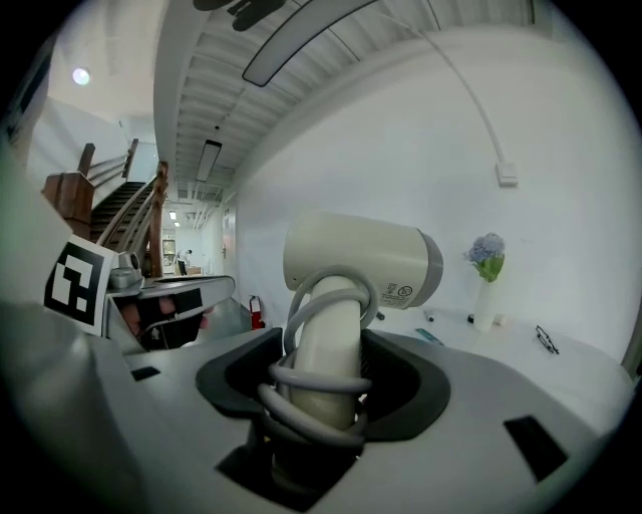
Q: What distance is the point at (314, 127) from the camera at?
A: 103 cm.
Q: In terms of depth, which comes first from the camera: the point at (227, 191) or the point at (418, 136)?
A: The point at (418, 136).
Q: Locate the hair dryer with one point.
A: (361, 262)
